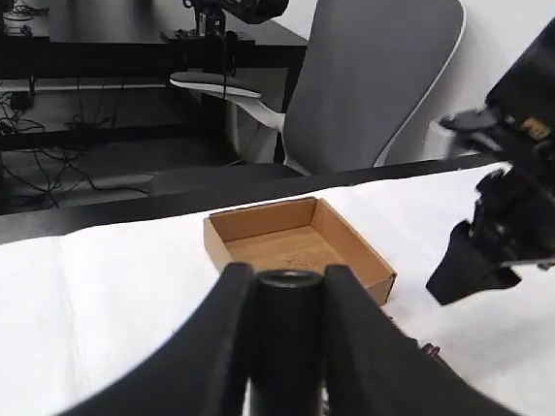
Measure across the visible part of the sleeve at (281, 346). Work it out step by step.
Actual size ≈ 1.4 cm
Edges: (257, 346), (322, 347)
Apparent size = √((322 - 257)² + (347 - 346)²) = 65 px
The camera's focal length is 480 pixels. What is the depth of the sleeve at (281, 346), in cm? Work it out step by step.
Distance from the camera = focal length × actual size / apparent size = 480 × 1.4 / 65 = 10.3 cm
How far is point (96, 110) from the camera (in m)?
2.32
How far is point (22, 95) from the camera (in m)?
2.45
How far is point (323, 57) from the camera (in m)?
1.21
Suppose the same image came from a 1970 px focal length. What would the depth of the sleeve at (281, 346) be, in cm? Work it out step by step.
Distance from the camera = focal length × actual size / apparent size = 1970 × 1.4 / 65 = 42.4 cm
